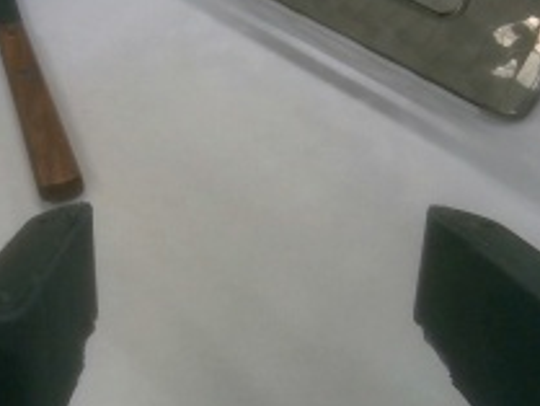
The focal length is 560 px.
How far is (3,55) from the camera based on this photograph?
0.23 metres

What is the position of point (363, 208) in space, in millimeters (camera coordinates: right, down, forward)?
(31, 2, 199)

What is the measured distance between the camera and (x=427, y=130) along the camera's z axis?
8.61 inches

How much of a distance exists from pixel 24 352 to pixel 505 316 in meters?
0.06

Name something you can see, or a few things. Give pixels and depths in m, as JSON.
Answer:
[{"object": "wooden-handled knife", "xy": [21, 89], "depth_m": 0.214}]

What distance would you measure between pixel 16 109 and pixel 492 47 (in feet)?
0.58

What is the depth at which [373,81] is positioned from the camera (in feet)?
0.76

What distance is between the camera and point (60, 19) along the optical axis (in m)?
0.25

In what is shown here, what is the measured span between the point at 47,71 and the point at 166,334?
0.13 meters

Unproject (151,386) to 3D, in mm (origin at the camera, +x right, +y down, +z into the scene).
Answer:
(-35, 54, 162)

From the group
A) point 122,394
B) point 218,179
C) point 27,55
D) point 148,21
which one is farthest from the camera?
point 148,21

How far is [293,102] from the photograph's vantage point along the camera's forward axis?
0.739 feet

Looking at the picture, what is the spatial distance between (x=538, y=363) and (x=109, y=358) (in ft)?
0.42

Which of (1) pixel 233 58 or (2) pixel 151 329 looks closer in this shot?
(2) pixel 151 329

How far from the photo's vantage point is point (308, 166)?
208 millimetres

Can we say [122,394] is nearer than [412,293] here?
Yes

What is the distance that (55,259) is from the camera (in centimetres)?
7.7

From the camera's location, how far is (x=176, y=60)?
23.8 centimetres
